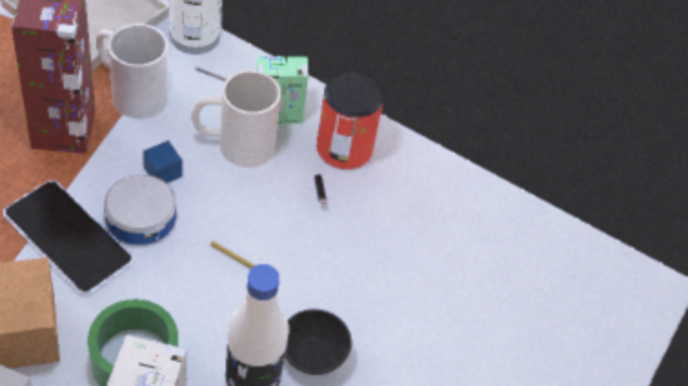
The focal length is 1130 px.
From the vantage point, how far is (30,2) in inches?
49.25

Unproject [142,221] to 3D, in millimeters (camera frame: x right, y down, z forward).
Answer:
(-235, 33, 1310)

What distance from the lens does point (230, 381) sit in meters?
1.18

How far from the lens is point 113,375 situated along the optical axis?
1063 millimetres

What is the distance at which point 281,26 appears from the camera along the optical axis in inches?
113.75

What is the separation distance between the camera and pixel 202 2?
1.45 meters

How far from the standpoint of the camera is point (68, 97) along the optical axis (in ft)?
4.32

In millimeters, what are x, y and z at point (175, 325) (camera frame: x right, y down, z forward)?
(-182, 142, 1218)

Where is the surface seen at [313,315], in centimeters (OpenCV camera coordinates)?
(-3.4, 13.8, 127.4)

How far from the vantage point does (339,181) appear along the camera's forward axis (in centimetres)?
142.2

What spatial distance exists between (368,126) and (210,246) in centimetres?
24.0

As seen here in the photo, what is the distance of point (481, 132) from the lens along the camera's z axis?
9.017 ft

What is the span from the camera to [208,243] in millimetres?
1344
